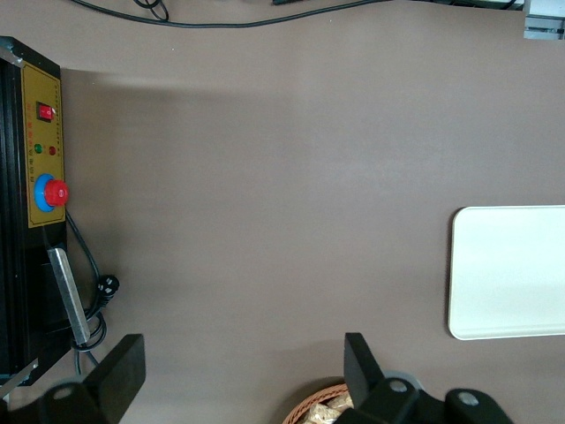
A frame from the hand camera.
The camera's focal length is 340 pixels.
Of point (34, 187) and point (269, 336), the one nearer the lens is point (34, 187).
Point (327, 184) has a depth from the camera of 60.4 cm.
The picture puts point (490, 101) at a depth of 62.1 cm.
Point (439, 63) has a depth from the camera of 60.3 cm.
